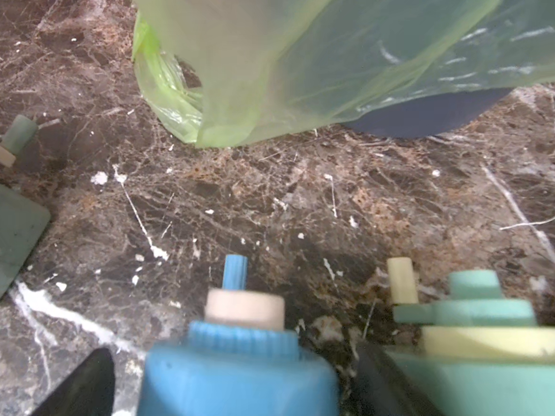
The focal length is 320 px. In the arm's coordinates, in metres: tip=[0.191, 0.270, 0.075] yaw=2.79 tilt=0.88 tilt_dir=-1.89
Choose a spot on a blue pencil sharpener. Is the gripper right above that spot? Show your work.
Blue pencil sharpener: at (235, 395)
Going straight down, the gripper lands at: (237, 363)
Offset right in the picture ≈ 0.000 m
Offset up in the picture ≈ -0.004 m
Picture right, in the arm's axes = (cos(yaw), sin(yaw)) = (cos(2.79), sin(2.79)) = (-0.939, 0.344)
Picture up, in the arm's axes = (-sin(yaw), cos(yaw)) = (-0.344, -0.939)
Move = offset right × picture right + offset up × picture up = 0.000 × (-0.939, 0.344) + (-0.004) × (-0.344, -0.939) = (0.001, 0.004) m
Goal = tip + move = (0.191, 0.270) + (0.001, 0.004) = (0.192, 0.274) m
Length of the move = √(0.001² + 0.004²) = 0.004 m
Lined up (within 0.02 m)? 0.004 < 0.02, so yes
